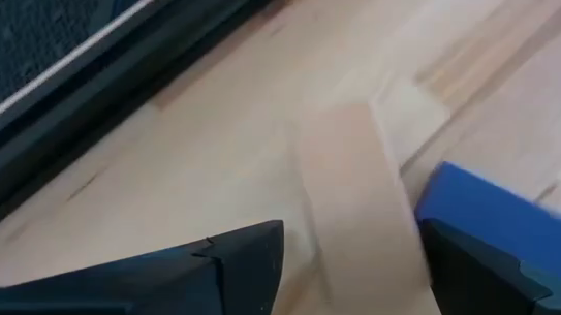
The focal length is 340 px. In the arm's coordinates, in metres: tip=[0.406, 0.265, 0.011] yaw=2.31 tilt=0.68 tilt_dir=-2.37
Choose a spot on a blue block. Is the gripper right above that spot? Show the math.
Blue block: at (525, 230)
Where the gripper would land: (352, 235)
Error right in the image ≈ 0.056 m
Error up in the image ≈ 0.000 m
Image right, in the arm's axes = (cos(yaw), sin(yaw)) = (cos(2.31), sin(2.31)) = (-0.674, 0.739)
Image up, in the arm's axes = (-sin(yaw), cos(yaw)) = (-0.739, -0.674)
Move = error right * image right + error up * image up = 0.056 * (-0.674, 0.739) + 0.000 * (-0.739, -0.674) = (-0.038, 0.041) m
New position = tip + move = (0.406, 0.265) + (-0.038, 0.041) = (0.368, 0.306) m
Distance to move = sqrt((-0.038)^2 + 0.041^2) = 0.056 m
Lined up (within 0.02 m)? 0.056 >= 0.02, so no
